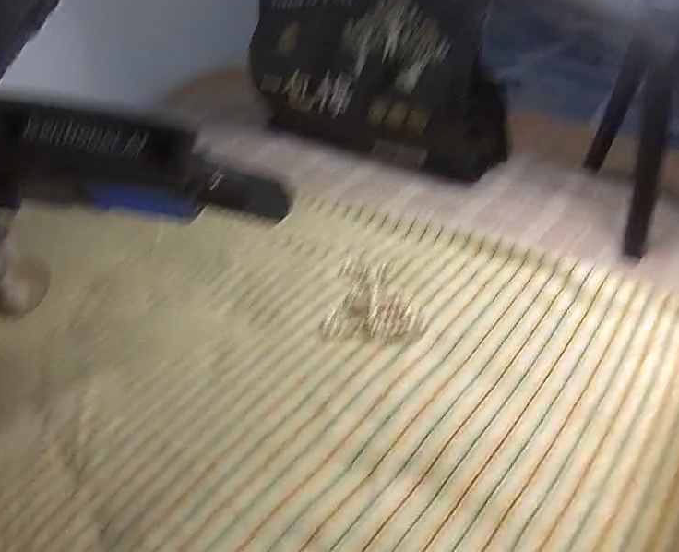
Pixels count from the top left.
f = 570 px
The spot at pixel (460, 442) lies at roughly 0.222 m from the camera.
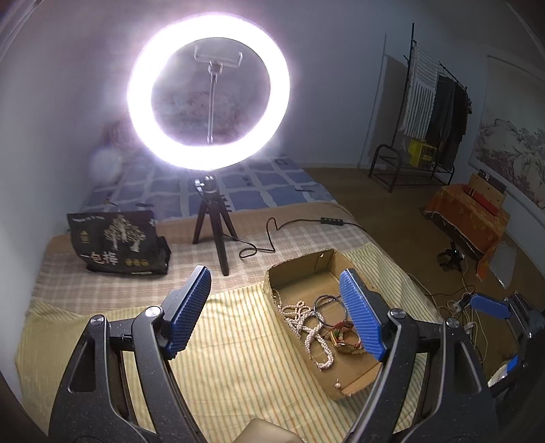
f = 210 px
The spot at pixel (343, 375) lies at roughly 0.251 m from the camera.
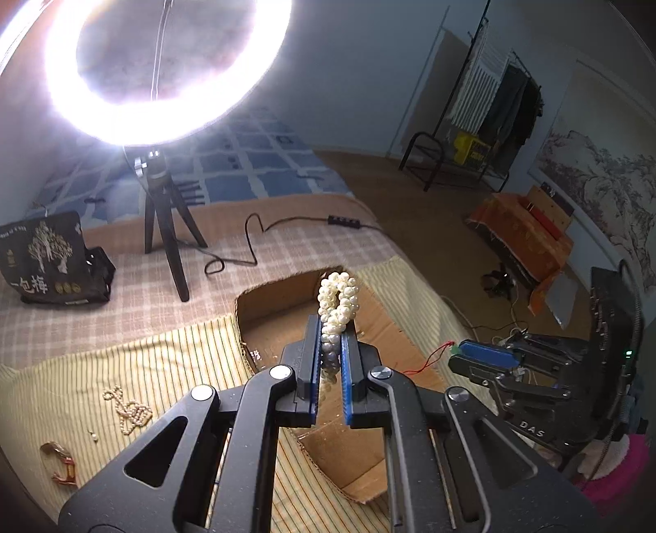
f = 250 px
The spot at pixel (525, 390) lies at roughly 0.118 m from the camera.
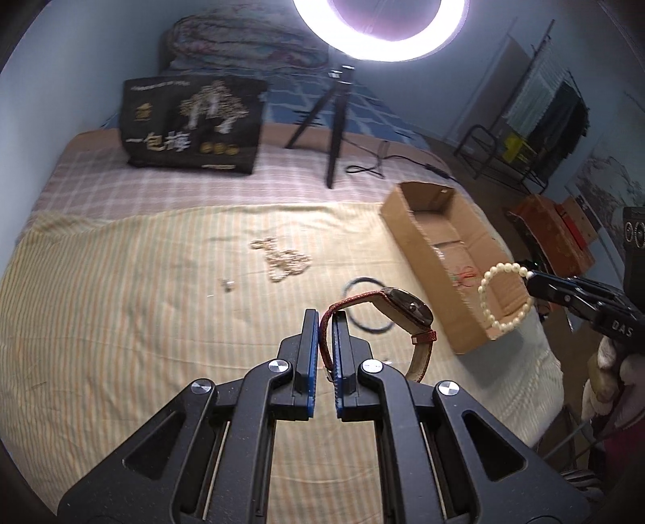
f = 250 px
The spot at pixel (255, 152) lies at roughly 0.332 m from the camera.
